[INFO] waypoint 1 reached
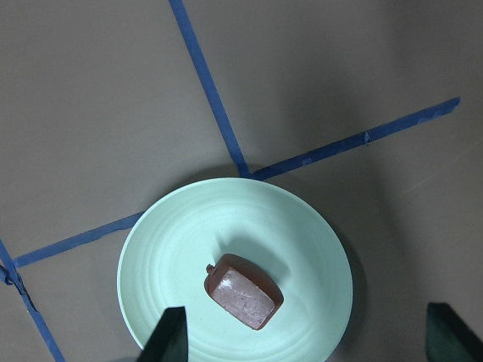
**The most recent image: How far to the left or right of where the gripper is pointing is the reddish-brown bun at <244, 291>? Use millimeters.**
36 to the left

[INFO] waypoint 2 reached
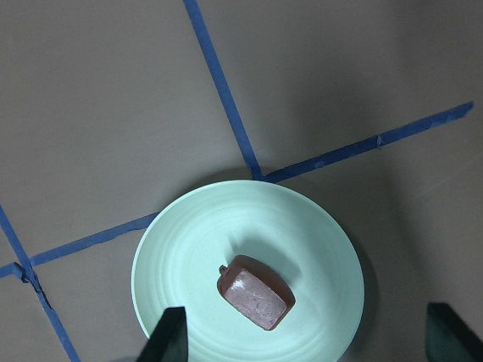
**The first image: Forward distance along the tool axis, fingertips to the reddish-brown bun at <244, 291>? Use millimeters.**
141

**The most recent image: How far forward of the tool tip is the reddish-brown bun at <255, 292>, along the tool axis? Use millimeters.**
145

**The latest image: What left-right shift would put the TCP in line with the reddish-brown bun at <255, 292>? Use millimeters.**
28 to the left

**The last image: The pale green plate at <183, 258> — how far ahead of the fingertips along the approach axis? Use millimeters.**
188

